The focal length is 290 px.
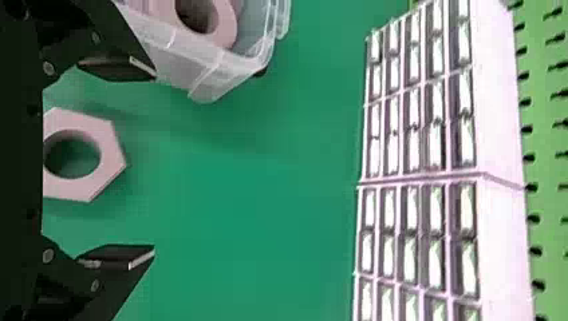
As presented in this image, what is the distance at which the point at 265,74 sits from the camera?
486 millimetres

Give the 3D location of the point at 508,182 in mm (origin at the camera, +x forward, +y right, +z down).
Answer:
(438, 341, 30)

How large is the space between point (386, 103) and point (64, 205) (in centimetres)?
52.4

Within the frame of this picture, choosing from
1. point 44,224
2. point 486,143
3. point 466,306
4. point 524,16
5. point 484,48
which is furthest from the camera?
point 524,16

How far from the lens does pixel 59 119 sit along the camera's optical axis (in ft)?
0.923

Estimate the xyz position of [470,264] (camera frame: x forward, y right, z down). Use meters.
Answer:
(0.373, 0.242, 0.132)

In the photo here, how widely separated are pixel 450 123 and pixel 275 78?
28.8 centimetres

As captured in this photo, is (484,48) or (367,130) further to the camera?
(367,130)

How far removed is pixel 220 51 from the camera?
0.288 meters

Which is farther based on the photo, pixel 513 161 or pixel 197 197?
pixel 513 161

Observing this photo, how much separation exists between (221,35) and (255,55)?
0.045 meters

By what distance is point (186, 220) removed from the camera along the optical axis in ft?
1.267

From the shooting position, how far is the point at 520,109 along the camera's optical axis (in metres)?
0.498

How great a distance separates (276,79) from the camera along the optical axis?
49.7 centimetres

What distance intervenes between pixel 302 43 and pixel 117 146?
37.7cm

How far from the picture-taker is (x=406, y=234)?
18.01 inches

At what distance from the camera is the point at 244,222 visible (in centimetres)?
43.2

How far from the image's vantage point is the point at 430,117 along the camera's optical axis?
468 millimetres

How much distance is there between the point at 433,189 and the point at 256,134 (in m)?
0.283

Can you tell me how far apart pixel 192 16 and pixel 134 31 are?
0.127 metres

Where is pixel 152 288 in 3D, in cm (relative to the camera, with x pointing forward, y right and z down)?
(35.3, -16.4, 15.4)

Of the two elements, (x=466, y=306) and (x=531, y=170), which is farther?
(x=531, y=170)

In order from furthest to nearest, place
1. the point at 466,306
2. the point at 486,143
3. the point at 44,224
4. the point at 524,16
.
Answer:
the point at 524,16
the point at 486,143
the point at 466,306
the point at 44,224
